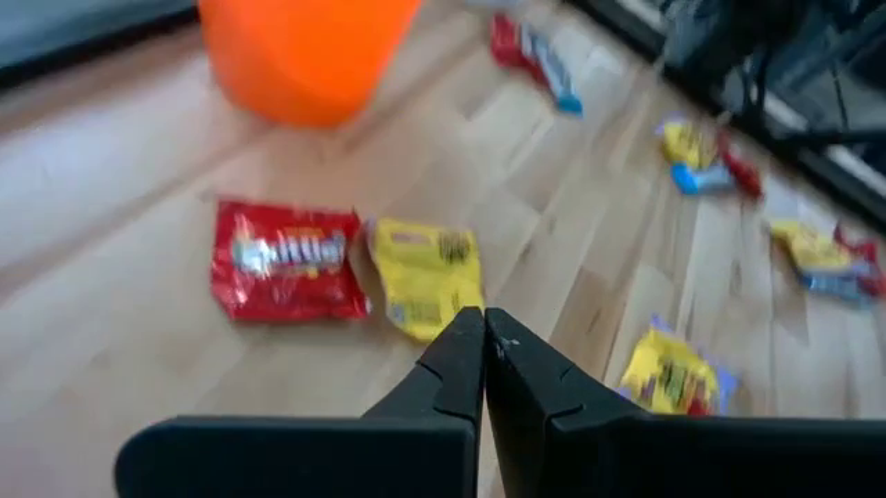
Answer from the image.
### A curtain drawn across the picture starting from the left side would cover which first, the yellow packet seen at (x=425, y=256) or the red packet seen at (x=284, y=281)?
The red packet.

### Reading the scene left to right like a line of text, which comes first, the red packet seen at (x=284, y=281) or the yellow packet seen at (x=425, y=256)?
The red packet.

